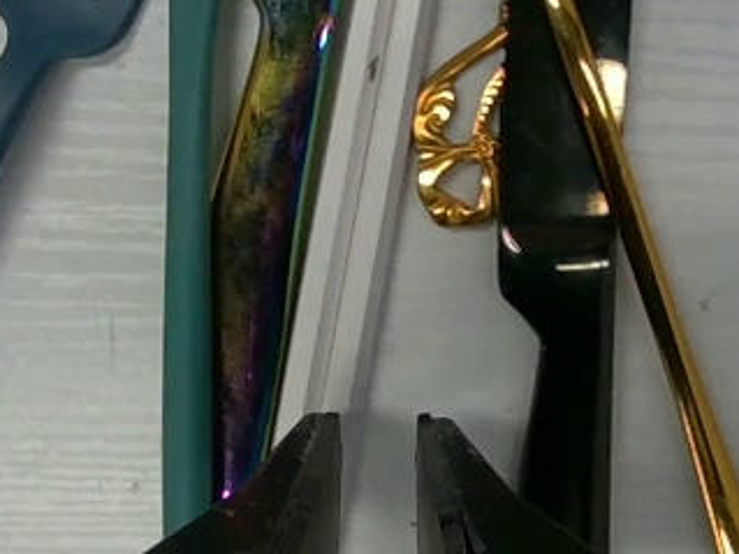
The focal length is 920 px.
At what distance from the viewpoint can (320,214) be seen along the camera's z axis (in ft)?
0.50

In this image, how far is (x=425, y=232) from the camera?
0.499 feet

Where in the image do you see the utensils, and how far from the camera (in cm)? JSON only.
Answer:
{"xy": [269, 105], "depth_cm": 14.7}

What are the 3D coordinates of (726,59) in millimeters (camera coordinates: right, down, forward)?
(56, -34, 143)

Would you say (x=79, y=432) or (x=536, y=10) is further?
(x=79, y=432)

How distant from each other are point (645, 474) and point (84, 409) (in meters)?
0.10

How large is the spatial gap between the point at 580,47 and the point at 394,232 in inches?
1.63

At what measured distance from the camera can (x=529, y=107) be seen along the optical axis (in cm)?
14.3

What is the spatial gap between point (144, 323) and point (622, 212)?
8.2 cm

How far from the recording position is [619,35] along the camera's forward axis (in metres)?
0.14

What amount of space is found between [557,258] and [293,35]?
0.06 m

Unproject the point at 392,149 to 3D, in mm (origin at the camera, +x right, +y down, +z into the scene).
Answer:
(4, -20, 148)

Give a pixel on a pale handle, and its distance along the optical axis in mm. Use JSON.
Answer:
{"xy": [383, 151], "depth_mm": 149}

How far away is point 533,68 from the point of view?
14.2 centimetres

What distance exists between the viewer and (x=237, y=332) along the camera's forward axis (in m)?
0.15

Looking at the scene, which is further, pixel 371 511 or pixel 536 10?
pixel 371 511

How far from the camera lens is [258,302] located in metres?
0.15

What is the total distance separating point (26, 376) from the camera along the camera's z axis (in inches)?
6.39
